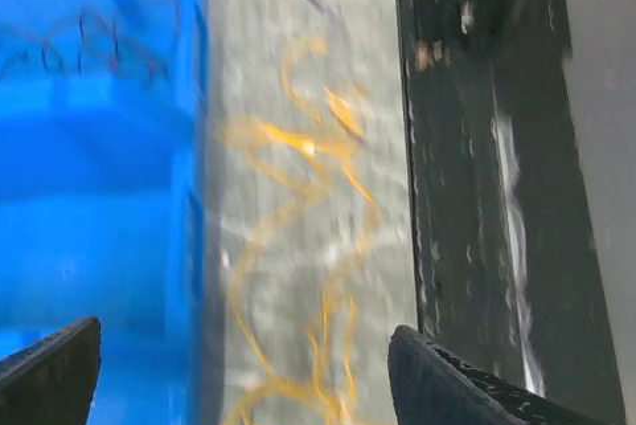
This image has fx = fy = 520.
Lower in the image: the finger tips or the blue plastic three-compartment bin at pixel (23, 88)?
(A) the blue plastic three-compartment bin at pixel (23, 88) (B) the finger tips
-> B
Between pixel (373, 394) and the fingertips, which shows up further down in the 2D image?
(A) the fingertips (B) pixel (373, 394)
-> B
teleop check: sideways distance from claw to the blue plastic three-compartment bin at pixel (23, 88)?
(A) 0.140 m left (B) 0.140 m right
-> A
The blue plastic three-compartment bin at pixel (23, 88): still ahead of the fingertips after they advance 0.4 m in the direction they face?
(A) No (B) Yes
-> A
